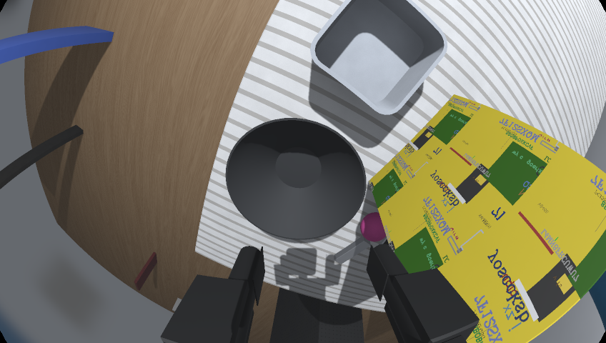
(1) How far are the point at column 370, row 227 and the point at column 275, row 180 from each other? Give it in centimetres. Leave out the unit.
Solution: 14.3
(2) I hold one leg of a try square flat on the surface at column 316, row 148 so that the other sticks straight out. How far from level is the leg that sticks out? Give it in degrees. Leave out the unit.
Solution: 47
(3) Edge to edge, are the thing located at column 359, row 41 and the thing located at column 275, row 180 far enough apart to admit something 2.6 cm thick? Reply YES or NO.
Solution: YES
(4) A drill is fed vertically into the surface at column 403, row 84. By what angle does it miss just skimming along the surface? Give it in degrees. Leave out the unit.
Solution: 0
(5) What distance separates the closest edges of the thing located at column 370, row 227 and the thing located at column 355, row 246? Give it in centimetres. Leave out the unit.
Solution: 1.9
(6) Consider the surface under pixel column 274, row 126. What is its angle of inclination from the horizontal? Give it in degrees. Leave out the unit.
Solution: 51
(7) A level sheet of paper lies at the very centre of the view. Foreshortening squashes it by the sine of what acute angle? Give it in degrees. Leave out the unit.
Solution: 61
